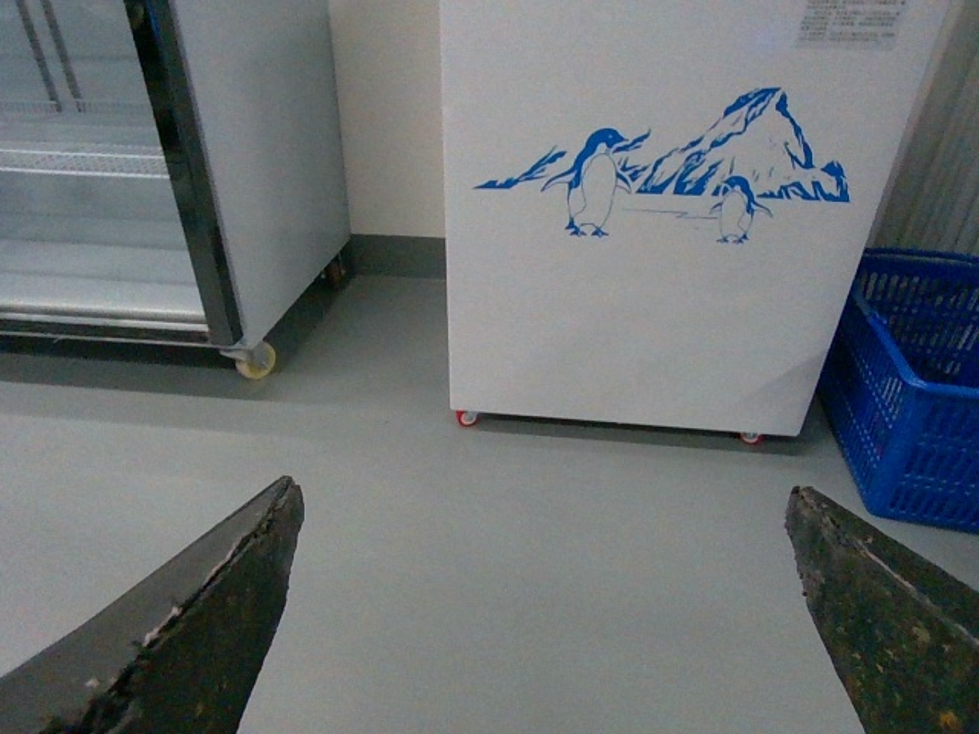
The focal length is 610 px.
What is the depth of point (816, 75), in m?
0.612
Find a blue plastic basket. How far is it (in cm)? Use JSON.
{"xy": [898, 386], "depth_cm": 72.3}
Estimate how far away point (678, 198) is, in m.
0.697
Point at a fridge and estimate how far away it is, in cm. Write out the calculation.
Pixel: (667, 167)
Endpoints: (447, 220), (874, 220)
Size in pixels = 874 - 447 = 427 px
Physical size ≈ 48.6 cm
Distance = focal length * physical size / size in pixels = 610 * 48.6 / 427 = 69.4 cm
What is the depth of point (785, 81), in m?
0.618
